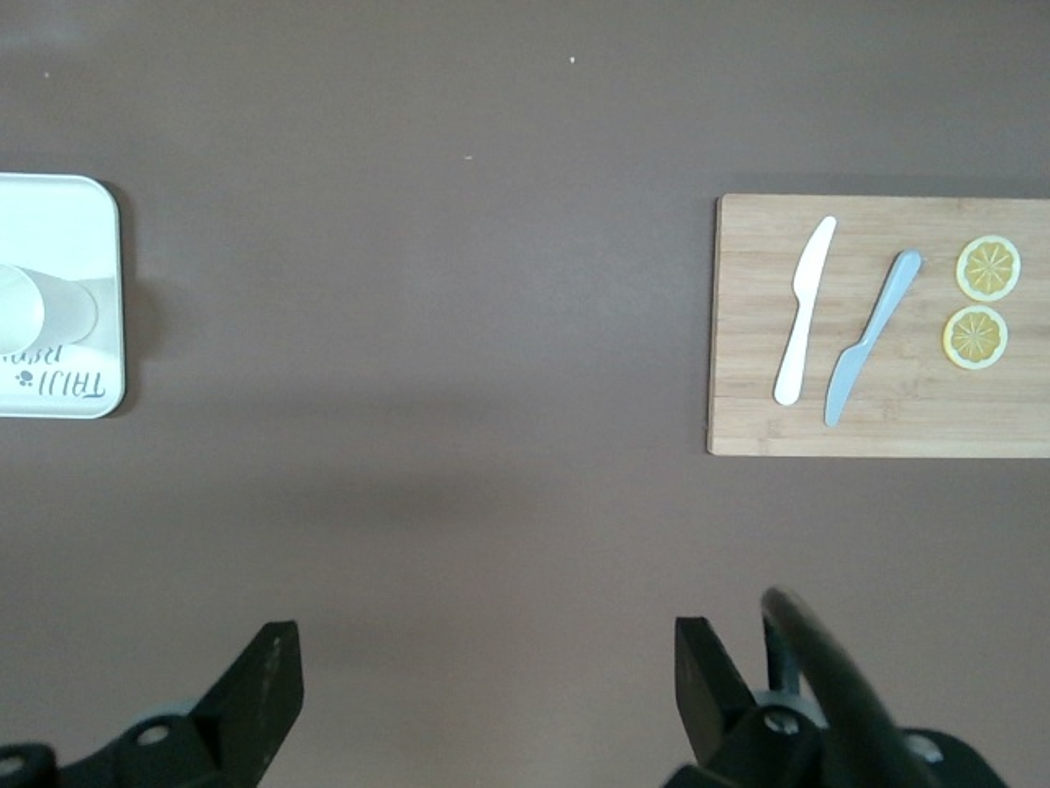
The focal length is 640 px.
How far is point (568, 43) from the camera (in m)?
0.564
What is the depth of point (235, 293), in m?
0.586
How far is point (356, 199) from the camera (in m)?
0.578
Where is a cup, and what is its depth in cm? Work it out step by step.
Position in the image: (45, 311)
Endpoints: (48, 274), (48, 347)
Apparent size = 347 - 274 = 73 px
True size ~ 6.1 cm
Distance from the camera = focal length * true size / apparent size = 640 * 6.1 / 73 = 53.5 cm
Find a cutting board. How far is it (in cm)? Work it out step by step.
Position in the image: (916, 406)
Endpoints: (879, 454), (881, 197)
Apparent size = sqrt((881 - 879)**2 + (454 - 197)**2) = 257 px
True size ~ 23.6 cm
Distance from the camera = focal length * true size / apparent size = 640 * 23.6 / 257 = 58.8 cm
